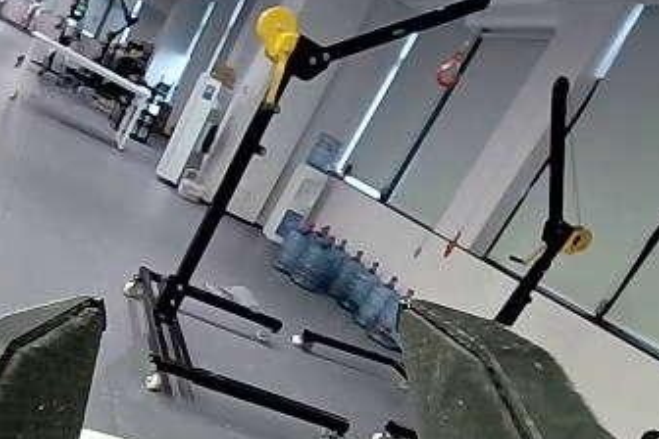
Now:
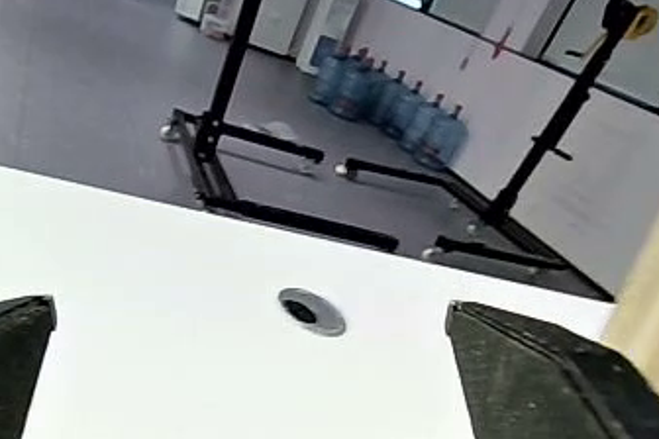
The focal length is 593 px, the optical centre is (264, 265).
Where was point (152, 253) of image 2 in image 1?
out of view
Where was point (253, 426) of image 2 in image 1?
out of view
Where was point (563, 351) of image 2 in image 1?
on the gripper
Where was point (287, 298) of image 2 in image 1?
out of view
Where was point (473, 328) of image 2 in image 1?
on the gripper
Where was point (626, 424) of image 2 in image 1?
on the gripper
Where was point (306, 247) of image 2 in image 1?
out of view
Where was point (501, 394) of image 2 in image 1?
on the gripper
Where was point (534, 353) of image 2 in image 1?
on the gripper
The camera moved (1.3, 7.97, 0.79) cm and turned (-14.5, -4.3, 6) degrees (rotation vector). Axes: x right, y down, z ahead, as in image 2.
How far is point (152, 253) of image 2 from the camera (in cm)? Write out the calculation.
In image 1: out of view, so can't triangulate
Estimated depth ≈ 44.1 cm
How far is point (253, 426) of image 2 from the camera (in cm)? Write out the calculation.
In image 1: out of view, so can't triangulate
Estimated depth ≈ 32.8 cm
